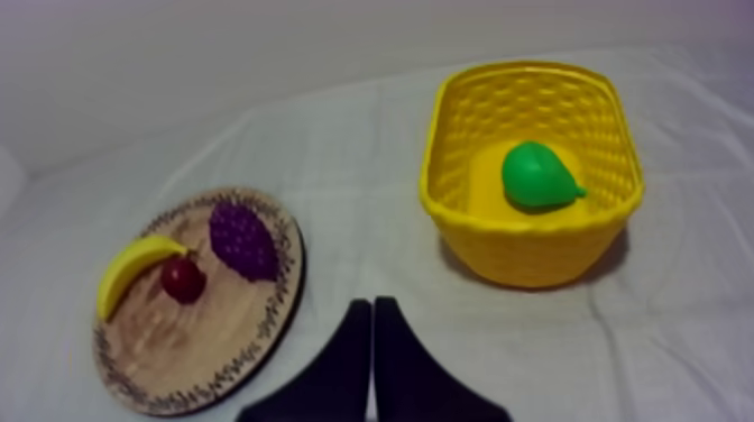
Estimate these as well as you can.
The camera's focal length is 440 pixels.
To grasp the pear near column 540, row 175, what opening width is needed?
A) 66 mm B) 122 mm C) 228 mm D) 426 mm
A
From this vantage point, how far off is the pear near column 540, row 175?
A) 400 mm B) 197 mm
A
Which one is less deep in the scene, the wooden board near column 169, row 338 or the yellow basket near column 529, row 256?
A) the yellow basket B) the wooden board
A
